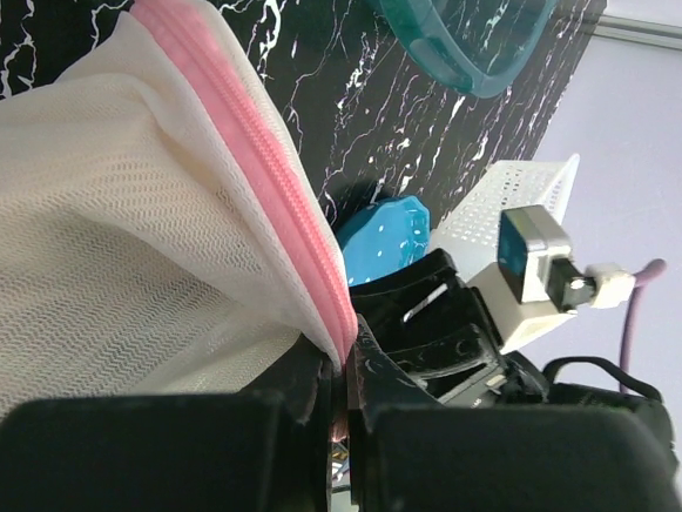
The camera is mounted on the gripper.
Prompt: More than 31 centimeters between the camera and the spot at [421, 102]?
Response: Yes.

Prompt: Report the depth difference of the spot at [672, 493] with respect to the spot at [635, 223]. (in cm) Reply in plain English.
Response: I'd say -74.2 centimeters.

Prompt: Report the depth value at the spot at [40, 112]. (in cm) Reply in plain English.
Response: 13.7 centimeters from the camera.

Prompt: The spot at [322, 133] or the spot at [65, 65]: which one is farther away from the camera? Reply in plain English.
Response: The more distant is the spot at [322, 133].

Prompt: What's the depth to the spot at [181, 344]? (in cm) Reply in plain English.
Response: It's roughly 13.2 centimeters from the lens.

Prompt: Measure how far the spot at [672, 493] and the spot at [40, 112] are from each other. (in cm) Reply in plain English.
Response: Roughly 16.5 centimeters.

